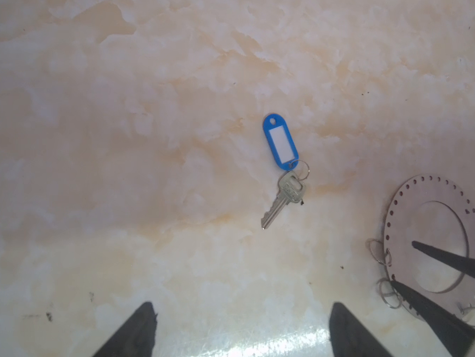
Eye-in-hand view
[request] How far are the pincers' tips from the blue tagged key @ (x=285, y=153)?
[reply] Around 13.9cm
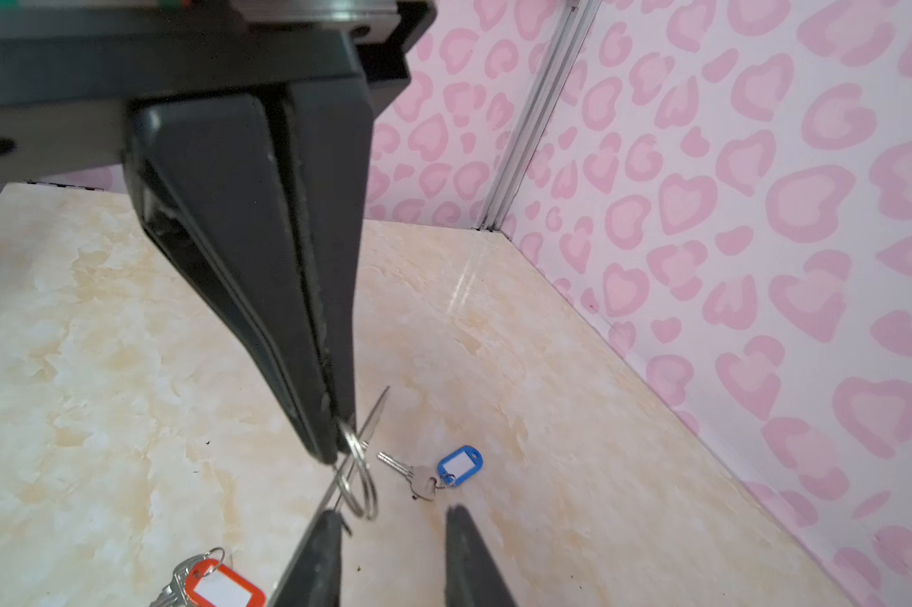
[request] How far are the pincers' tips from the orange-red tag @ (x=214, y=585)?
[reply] Around 22.0cm
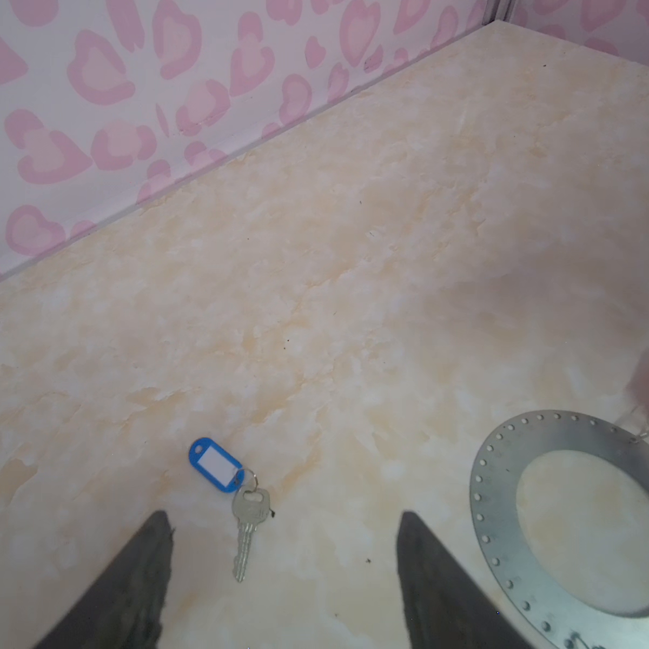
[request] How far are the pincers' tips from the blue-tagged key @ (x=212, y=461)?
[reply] Around 18.8cm
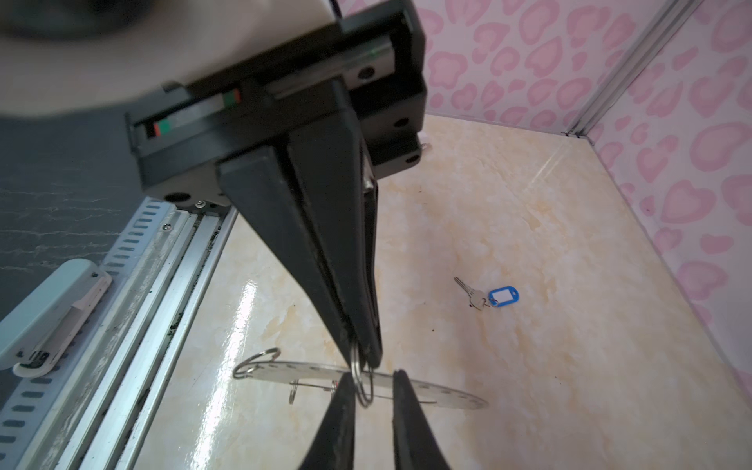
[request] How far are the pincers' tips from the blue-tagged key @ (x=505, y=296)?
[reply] Around 33.7cm
